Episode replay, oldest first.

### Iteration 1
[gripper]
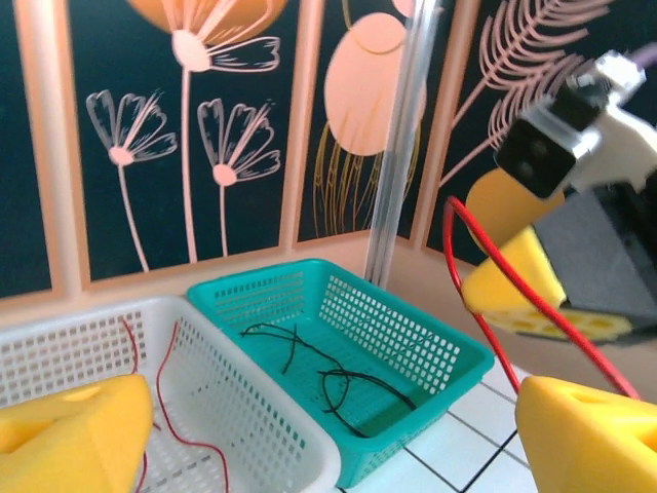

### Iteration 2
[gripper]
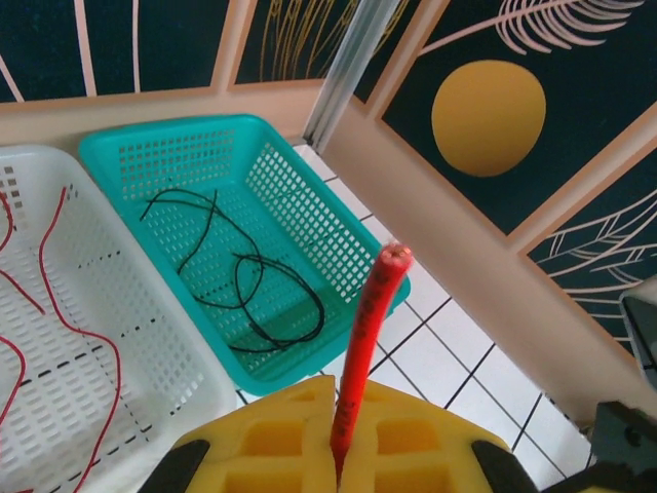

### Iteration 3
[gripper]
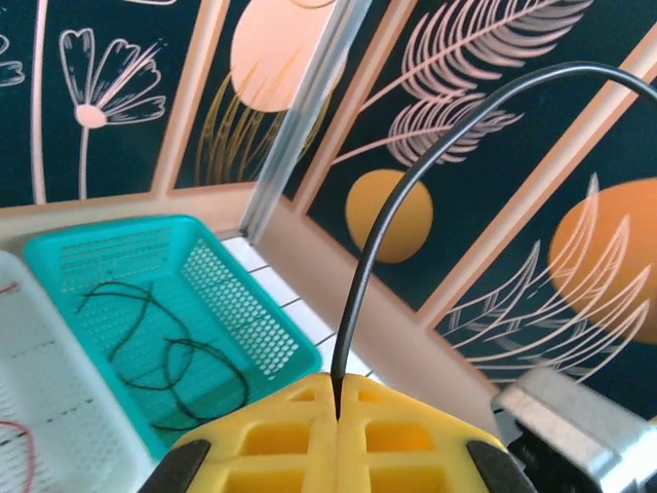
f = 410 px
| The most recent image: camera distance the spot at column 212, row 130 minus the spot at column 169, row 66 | 0.135 metres |
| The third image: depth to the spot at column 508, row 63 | 0.589 metres |
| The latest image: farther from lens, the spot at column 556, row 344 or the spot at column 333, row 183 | The spot at column 333, row 183 |
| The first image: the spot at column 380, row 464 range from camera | 0.440 metres |
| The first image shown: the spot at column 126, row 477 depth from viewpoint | 0.084 metres |
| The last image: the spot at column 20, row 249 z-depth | 0.570 metres |
